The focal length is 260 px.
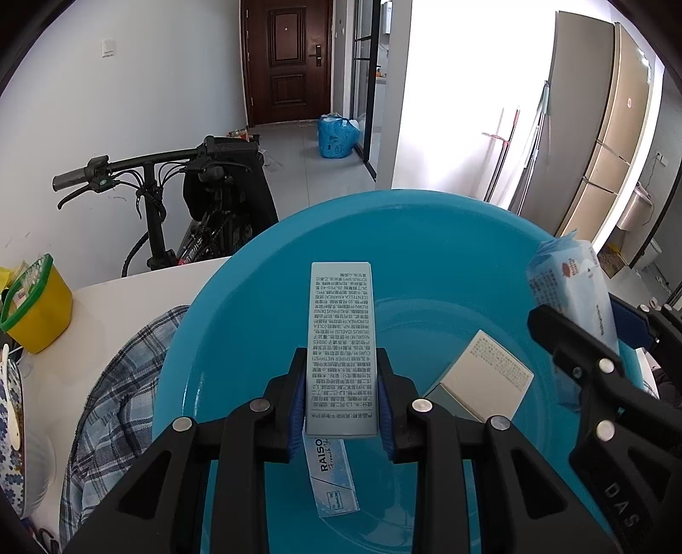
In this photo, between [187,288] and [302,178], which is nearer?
[187,288]

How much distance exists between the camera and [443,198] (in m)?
0.213

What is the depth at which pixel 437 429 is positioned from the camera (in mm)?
65

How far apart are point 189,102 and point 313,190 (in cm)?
118.2

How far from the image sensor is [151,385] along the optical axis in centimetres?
17.3

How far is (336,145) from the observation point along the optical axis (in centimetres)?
219.8

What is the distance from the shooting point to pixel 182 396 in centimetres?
10.5

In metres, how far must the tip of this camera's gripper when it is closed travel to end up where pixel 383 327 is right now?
0.107

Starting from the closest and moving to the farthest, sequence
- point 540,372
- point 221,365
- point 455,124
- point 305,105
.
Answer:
1. point 221,365
2. point 540,372
3. point 455,124
4. point 305,105

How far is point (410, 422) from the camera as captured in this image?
0.238 feet

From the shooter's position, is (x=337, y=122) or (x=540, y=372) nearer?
(x=540, y=372)

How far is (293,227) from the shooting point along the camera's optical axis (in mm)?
182

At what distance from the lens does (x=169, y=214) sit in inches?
47.16

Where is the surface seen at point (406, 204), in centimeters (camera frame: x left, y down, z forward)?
(-5.5, -6.9, 20.6)

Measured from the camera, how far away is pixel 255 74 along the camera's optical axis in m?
2.547

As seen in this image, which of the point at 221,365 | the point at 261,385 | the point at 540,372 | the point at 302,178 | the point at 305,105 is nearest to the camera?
the point at 221,365

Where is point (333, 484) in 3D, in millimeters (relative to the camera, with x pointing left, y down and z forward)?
(3, 104, 111)

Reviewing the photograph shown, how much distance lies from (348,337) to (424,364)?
0.135 meters

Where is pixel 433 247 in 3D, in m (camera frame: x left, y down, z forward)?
(-0.083, -0.036, 0.222)

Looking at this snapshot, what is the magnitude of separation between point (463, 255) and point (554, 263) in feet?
0.467

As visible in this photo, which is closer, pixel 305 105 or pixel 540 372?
pixel 540 372

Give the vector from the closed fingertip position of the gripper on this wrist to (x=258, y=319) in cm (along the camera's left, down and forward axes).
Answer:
(5.3, -1.4, 3.4)

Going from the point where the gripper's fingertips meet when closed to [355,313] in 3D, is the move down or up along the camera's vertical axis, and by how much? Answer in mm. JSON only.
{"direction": "up", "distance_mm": 24}

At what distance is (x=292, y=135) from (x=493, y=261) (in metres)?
3.254

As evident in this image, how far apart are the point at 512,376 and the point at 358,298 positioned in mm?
129

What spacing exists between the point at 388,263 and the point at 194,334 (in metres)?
0.164

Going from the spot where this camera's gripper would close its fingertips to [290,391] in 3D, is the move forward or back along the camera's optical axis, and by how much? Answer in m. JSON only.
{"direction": "back", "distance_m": 0.045}
